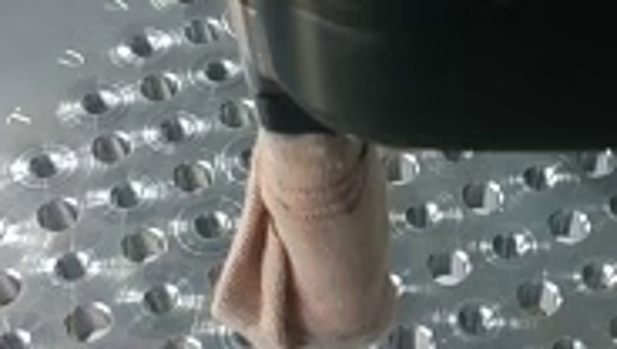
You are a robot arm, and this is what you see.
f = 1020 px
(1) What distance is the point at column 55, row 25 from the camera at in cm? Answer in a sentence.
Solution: Seen from the camera, the point at column 55, row 25 lies at a depth of 26.4cm.
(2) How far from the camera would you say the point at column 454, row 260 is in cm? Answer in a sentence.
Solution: The point at column 454, row 260 lies at roughly 21.3cm from the camera.
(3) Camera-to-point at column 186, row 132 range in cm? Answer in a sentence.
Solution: The depth at the point at column 186, row 132 is 24.1cm.
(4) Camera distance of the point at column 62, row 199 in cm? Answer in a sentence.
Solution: The point at column 62, row 199 is at a depth of 23.1cm.
